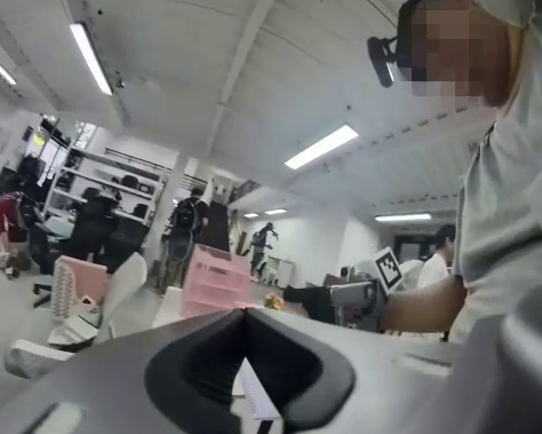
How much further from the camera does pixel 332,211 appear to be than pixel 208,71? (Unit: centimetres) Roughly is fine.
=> Around 260 centimeters.
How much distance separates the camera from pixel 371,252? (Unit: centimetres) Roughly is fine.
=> Around 417 centimeters.
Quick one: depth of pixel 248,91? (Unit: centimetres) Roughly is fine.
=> Around 188 centimeters.
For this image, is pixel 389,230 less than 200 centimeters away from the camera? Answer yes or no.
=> No.
